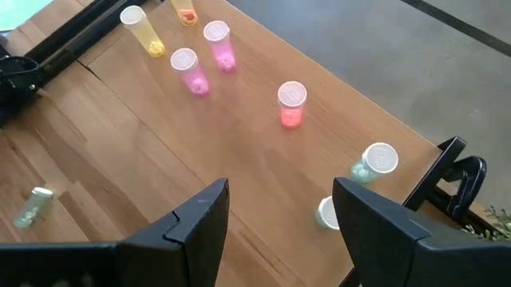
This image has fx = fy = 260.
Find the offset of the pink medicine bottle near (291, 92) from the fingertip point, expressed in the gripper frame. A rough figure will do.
Right: 0.02 meters, then up: 0.02 meters, then forward: 0.14 meters
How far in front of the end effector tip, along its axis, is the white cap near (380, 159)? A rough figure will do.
0.10 meters
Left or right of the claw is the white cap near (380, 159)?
Right
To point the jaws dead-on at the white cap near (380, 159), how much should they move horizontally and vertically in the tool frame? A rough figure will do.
Right: 0.09 meters, then down: 0.03 meters
